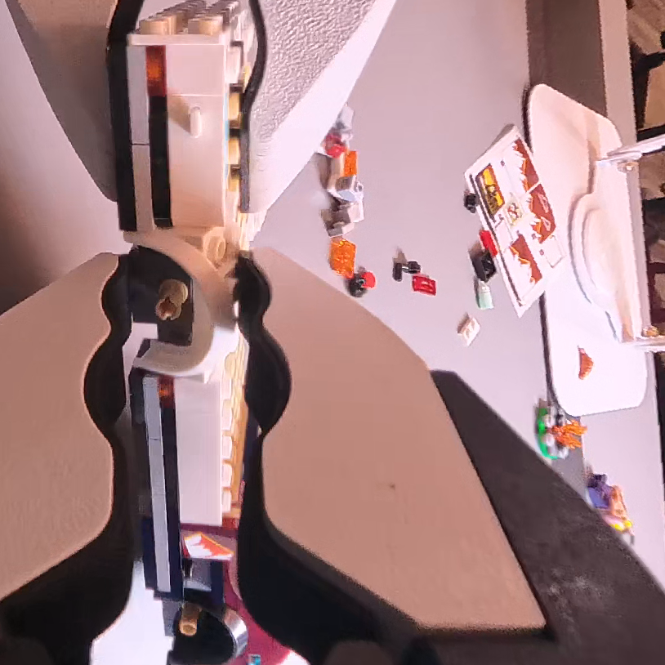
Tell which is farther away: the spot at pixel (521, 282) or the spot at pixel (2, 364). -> Checking the spot at pixel (521, 282) against the spot at pixel (2, 364), the farther from the camera turns out to be the spot at pixel (521, 282).
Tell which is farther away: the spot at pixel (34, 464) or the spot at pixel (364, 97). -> Checking the spot at pixel (34, 464) against the spot at pixel (364, 97), the farther from the camera turns out to be the spot at pixel (364, 97).
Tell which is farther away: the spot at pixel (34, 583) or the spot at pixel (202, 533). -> Checking the spot at pixel (34, 583) against the spot at pixel (202, 533), the farther from the camera turns out to be the spot at pixel (202, 533).
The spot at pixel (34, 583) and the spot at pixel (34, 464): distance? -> The 3D distance between the spot at pixel (34, 583) and the spot at pixel (34, 464) comes to 0.7 in.
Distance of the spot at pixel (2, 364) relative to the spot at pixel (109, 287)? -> The estimated distance from the spot at pixel (2, 364) to the spot at pixel (109, 287) is 1.0 in.
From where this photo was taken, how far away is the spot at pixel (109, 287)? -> The depth at the spot at pixel (109, 287) is 4.2 in.
